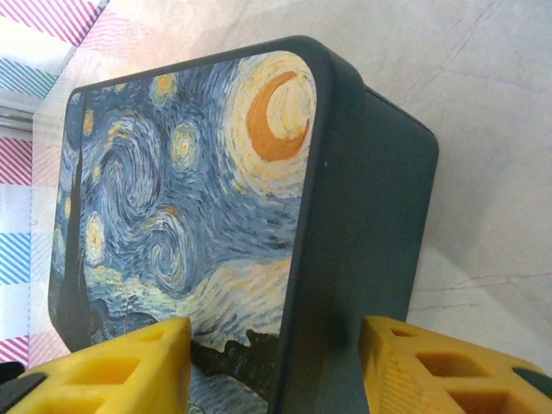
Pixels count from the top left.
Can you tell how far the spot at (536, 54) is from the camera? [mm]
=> Looks like 105 mm.
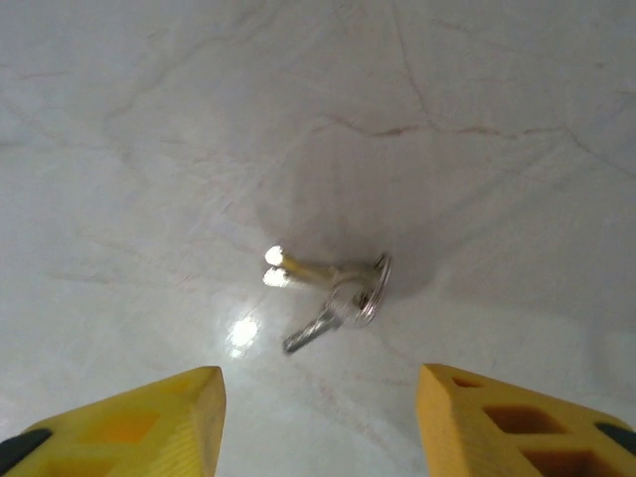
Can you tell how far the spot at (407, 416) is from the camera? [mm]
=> Looks like 134 mm.
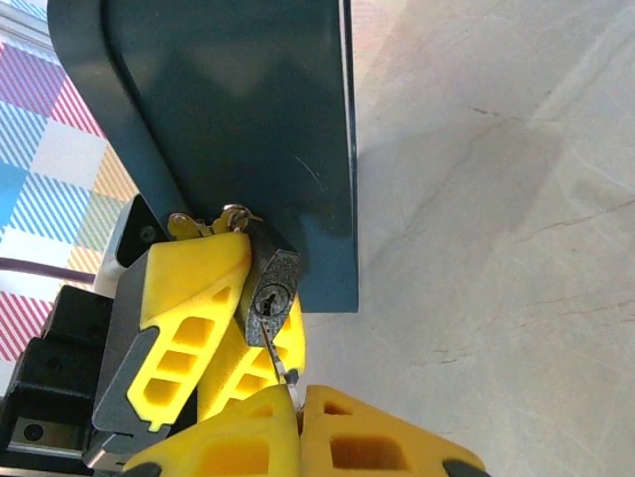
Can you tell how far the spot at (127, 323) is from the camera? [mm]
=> Looks like 135 mm.
